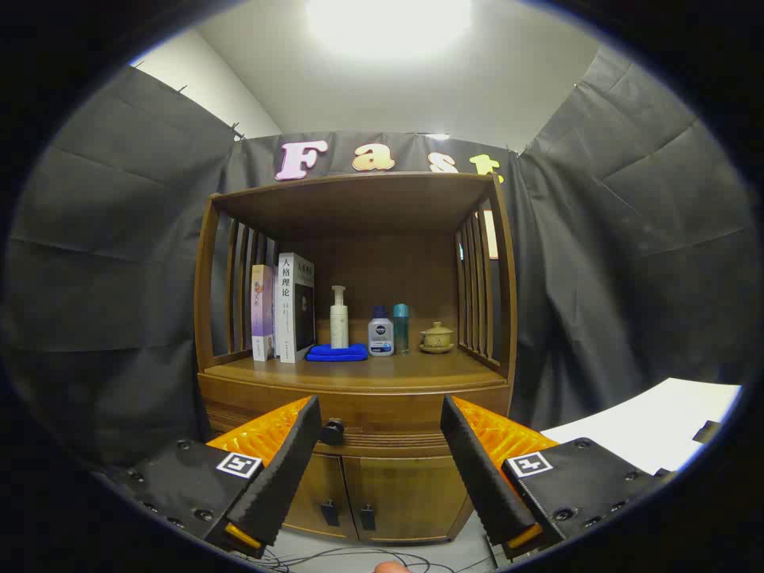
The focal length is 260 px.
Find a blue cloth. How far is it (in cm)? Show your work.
Location: (338, 352)
Endpoints: (308, 352), (367, 352)
Size in the image = 367 − 308 = 59 px
Physical size ≈ 13.5 cm
Depth = focal length × physical size ÷ size in the image = 260 × 13.5 ÷ 59 = 59.5 cm
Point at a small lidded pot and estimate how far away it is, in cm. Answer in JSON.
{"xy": [436, 337], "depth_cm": 63.5}
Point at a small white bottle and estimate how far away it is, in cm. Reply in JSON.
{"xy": [380, 332], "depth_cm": 62.7}
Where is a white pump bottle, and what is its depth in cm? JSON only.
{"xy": [340, 316], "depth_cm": 63.7}
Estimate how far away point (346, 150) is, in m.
1.50
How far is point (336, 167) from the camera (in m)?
1.46
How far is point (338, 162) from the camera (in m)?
1.47
